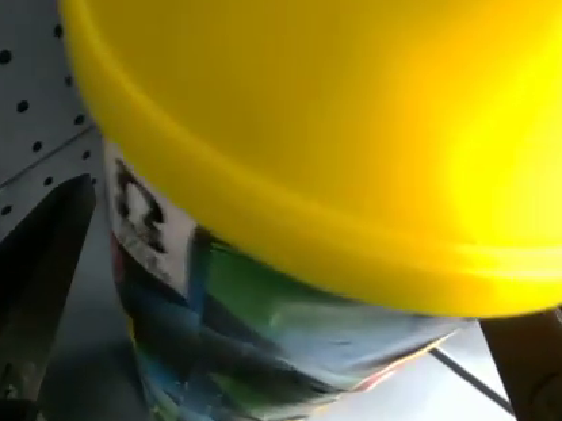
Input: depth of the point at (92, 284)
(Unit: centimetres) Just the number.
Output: 21.4
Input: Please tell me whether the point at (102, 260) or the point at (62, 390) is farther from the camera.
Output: point at (102, 260)
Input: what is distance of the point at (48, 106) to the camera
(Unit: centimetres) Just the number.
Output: 18.0
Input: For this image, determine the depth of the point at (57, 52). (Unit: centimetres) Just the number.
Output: 17.0
